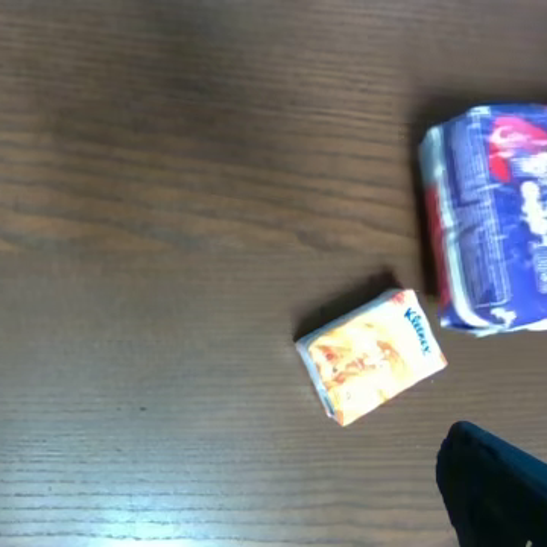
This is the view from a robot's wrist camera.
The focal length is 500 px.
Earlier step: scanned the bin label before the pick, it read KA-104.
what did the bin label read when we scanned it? KA-104
I need to know whether the orange box seen at [373, 354] is less than 10 centimetres from the hand's fingertips. Reply YES or NO. NO
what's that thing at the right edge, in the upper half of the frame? It's a blue plastic-wrapped pack with red and white printing.
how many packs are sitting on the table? There are two packs on the table.
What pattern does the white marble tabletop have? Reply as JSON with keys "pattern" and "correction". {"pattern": "wood grain", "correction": "the tabletop is brown wood-grain, not white marble"}
